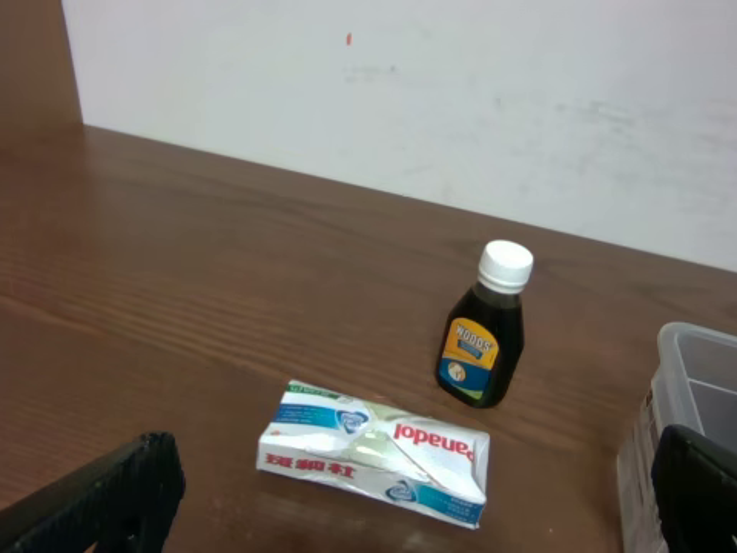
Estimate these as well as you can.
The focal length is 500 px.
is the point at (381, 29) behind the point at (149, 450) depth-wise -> yes
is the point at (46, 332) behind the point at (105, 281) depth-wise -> no
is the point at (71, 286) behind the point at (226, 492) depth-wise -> yes
